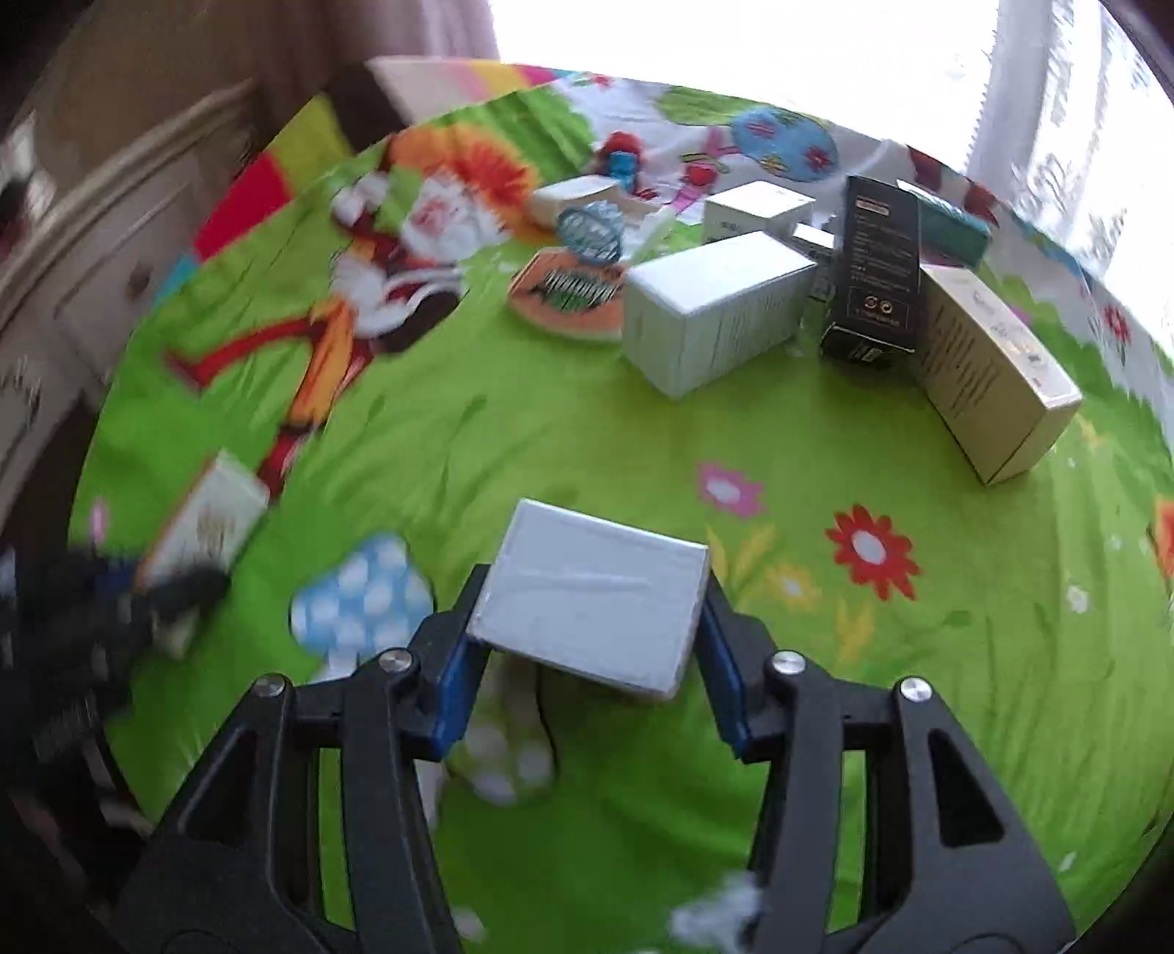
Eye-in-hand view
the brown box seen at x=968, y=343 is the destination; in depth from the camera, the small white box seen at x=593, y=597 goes farther
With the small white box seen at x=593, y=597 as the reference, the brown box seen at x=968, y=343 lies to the right in the picture.
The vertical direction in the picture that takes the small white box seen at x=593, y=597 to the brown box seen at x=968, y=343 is up.
